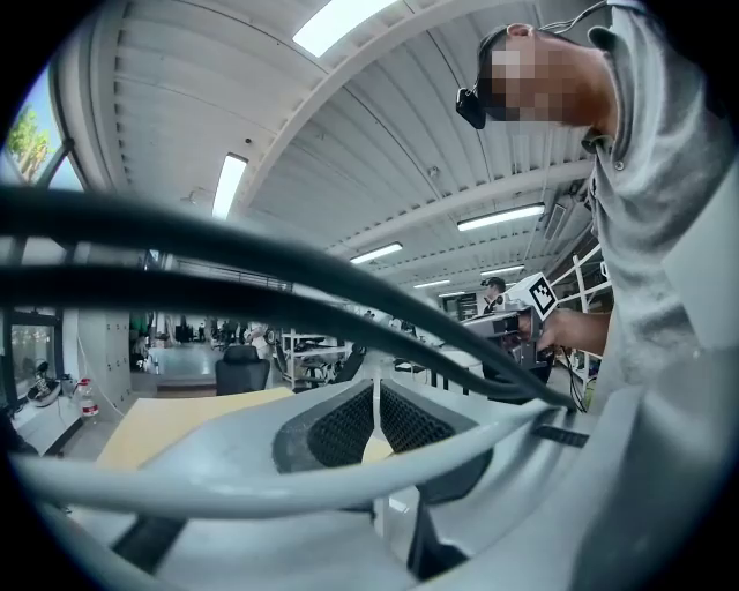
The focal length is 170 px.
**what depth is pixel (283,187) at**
From the lens, pixel (283,187) is about 1.83 metres away.

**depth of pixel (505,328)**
The camera is separated from pixel (505,328) by 0.23 metres.

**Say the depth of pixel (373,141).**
Pixel (373,141) has a depth from the camera of 1.33 metres.

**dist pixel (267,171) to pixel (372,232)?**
Straight-line distance, pixel (267,171) to pixel (372,232): 1.90 metres.

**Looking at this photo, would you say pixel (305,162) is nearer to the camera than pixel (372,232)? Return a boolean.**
True

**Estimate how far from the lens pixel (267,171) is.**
Pixel (267,171) sits 1.35 metres from the camera.

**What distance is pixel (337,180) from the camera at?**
Judging by eye, pixel (337,180) is 1.82 metres from the camera.

